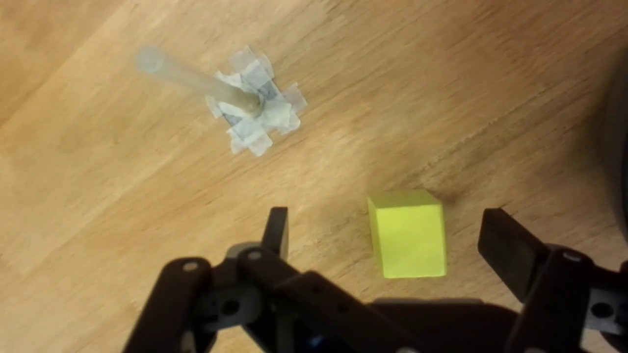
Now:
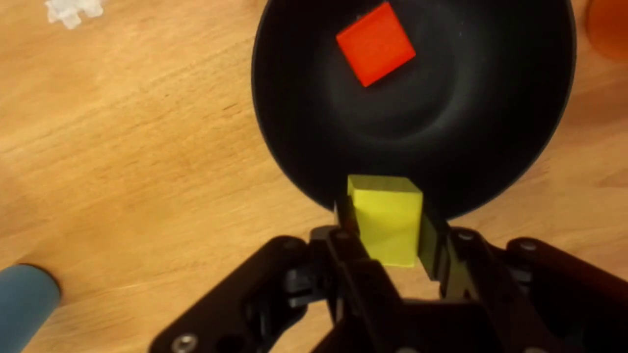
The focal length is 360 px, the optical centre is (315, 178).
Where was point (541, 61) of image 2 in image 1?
out of view
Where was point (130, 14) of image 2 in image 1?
[337, 115]
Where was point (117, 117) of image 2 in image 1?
[328, 255]
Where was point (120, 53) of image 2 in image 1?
[327, 169]
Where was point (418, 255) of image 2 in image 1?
on the gripper
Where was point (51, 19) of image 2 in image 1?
[234, 150]
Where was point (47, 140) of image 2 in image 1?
hidden
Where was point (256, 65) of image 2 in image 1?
out of view
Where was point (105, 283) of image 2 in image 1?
out of view
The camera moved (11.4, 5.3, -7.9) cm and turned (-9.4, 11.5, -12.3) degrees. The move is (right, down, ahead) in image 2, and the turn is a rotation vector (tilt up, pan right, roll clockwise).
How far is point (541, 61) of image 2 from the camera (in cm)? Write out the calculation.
Same point in image 1: out of view, so can't triangulate
Depth ~ 19.7 cm
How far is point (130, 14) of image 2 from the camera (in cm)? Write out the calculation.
Same point in image 1: (337, 115)
Lens distortion: small
Without the rotation = (337, 115) rotated by (9.4, -11.5, 12.3) degrees = (284, 50)
Shift in x = 284 - 130 = 154 px
Pixels from centre = 284 - 315 = -31 px
Depth = (focal length * move right - pixels from centre * move ahead) / shift = (360 * 11.4 - (-31) * (-7.9)) / 154 = (4104 - 244.9) / 154 = 3859.1 / 154 = 25.1 cm
